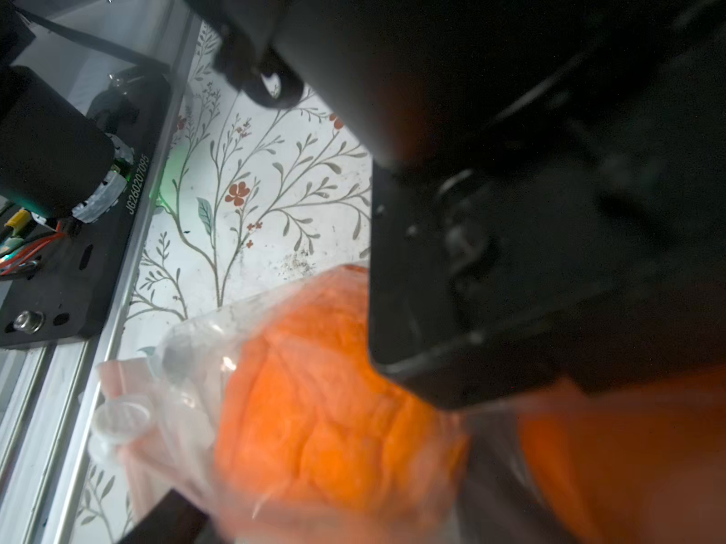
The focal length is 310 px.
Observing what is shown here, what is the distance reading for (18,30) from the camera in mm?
142

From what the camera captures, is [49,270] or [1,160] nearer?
[1,160]

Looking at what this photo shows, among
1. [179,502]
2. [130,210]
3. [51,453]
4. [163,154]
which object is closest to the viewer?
[179,502]

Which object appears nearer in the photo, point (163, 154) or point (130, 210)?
point (130, 210)

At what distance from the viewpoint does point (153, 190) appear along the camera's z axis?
0.194 meters

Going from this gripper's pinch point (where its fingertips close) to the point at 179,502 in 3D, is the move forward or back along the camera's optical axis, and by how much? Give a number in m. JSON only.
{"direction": "back", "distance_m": 0.032}

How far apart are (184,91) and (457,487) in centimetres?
28.6

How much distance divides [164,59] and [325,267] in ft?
0.827

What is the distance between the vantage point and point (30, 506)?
0.132m

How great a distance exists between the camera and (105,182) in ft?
0.594

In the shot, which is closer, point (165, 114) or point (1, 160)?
point (1, 160)

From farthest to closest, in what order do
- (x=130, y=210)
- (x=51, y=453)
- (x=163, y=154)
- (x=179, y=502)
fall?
1. (x=163, y=154)
2. (x=130, y=210)
3. (x=51, y=453)
4. (x=179, y=502)

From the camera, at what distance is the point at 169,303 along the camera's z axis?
156 millimetres

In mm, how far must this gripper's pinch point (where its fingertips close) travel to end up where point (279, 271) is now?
82

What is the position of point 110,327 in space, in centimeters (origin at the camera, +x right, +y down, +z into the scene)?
(-13.6, 2.8, 15.9)

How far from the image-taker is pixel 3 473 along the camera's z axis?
141 millimetres

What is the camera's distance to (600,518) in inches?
3.62

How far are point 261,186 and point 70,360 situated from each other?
0.438ft

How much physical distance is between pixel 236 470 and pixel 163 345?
0.101m

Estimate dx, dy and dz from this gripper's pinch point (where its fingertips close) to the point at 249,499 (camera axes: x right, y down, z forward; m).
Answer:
(-0.021, -0.004, -0.032)

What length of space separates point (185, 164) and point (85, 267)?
0.081 metres

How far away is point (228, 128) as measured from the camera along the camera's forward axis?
0.200m

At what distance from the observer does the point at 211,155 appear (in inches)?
7.63

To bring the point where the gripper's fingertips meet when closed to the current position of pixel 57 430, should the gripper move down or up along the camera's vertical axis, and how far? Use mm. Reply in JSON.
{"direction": "down", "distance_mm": 23}

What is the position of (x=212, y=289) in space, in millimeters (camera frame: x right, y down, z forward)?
(-77, 8, 154)

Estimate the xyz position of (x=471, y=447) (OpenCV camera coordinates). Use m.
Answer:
(0.028, 0.043, 0.081)

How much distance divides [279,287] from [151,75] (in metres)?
0.212
